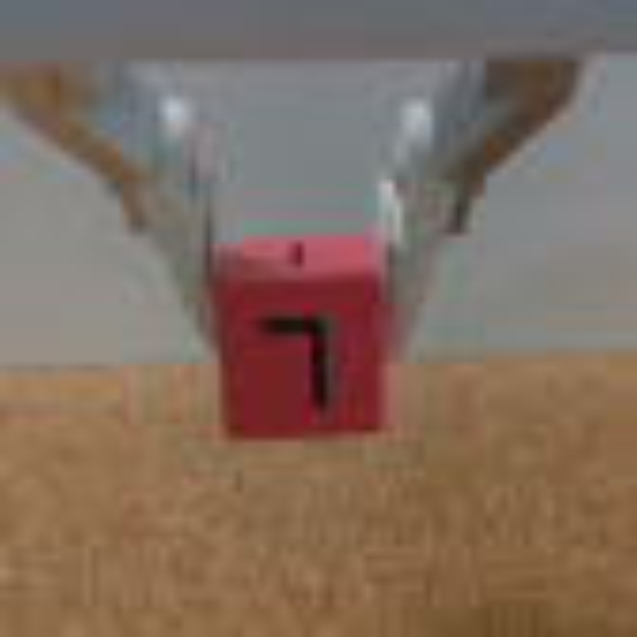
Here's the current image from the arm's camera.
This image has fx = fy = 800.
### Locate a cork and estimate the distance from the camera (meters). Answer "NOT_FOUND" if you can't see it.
<307, 511>, 0.320 m

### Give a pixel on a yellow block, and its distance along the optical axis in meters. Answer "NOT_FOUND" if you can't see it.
NOT_FOUND

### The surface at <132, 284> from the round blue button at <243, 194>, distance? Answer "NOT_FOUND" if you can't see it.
NOT_FOUND

